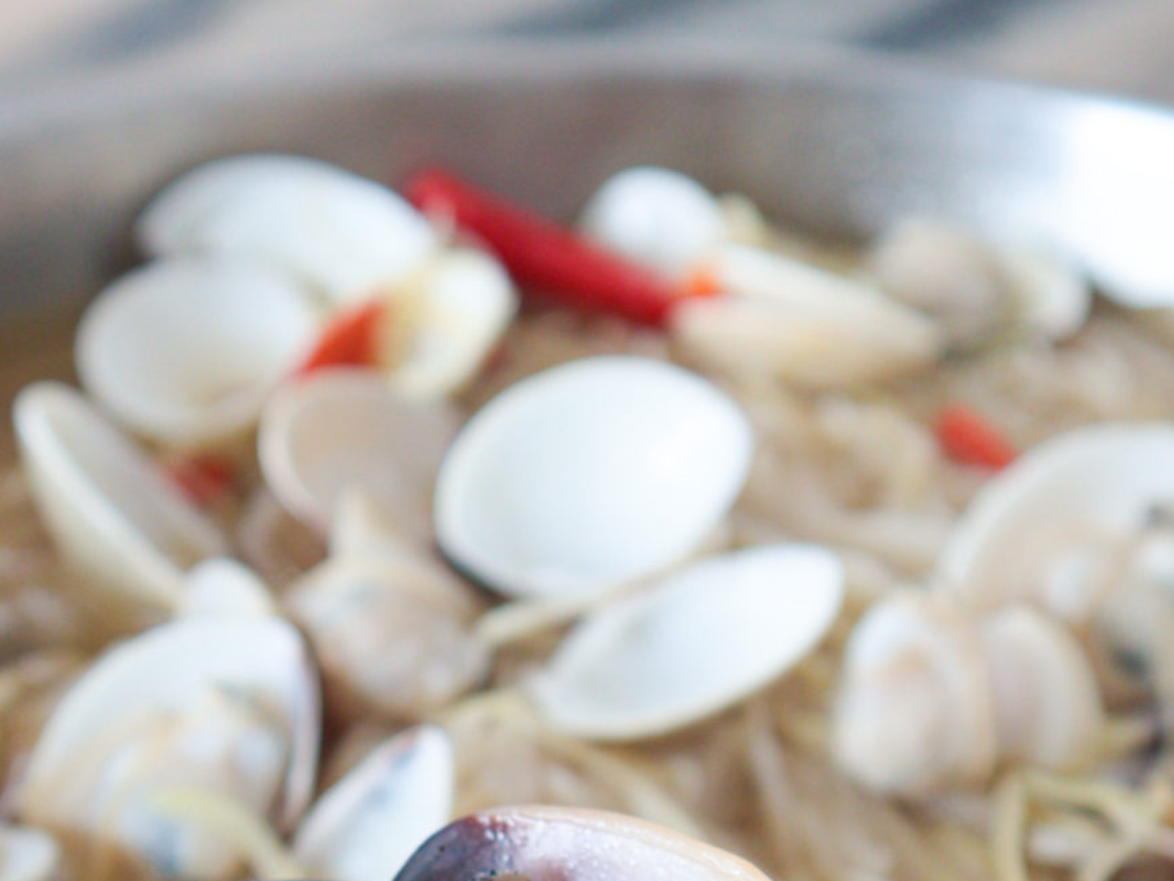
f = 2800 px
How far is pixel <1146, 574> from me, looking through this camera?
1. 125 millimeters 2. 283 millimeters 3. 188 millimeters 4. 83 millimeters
2

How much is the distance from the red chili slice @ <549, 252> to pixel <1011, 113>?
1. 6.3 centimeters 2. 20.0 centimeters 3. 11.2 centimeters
1

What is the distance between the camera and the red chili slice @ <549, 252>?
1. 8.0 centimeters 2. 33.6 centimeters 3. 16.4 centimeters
2

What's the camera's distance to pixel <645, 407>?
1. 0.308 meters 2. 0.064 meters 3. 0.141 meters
1

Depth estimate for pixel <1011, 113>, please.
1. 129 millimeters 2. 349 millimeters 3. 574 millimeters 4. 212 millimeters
2

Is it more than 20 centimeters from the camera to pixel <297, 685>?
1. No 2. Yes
2

